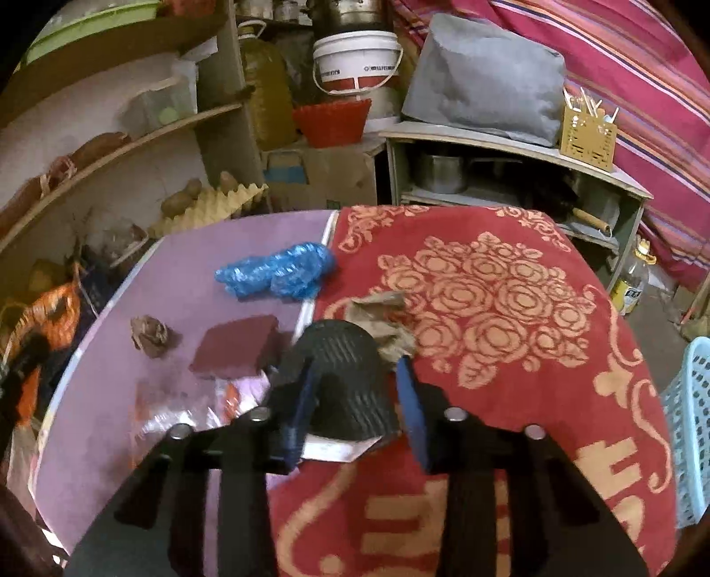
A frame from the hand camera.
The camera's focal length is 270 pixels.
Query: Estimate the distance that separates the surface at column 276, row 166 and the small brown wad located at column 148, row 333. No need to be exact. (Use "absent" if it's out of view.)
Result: ~0.62 m
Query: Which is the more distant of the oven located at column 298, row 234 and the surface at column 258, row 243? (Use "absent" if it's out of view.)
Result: absent
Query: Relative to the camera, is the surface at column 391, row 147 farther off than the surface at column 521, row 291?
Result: yes
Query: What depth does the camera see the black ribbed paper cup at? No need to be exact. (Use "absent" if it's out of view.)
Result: ~0.15 m
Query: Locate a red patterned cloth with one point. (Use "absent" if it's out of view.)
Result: column 510, row 354
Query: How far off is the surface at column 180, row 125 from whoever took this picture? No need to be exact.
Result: ~0.43 m
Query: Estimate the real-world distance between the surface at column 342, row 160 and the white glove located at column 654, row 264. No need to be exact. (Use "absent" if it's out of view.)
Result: absent
